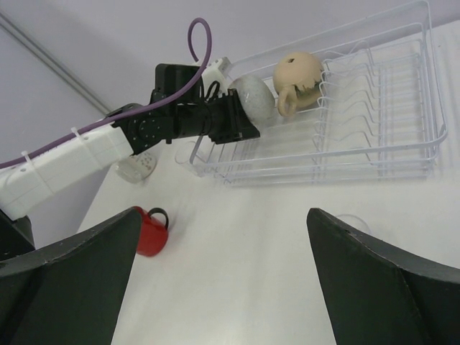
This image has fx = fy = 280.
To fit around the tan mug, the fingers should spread 91 millimetres.
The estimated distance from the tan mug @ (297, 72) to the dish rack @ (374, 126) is 174 millimetres.
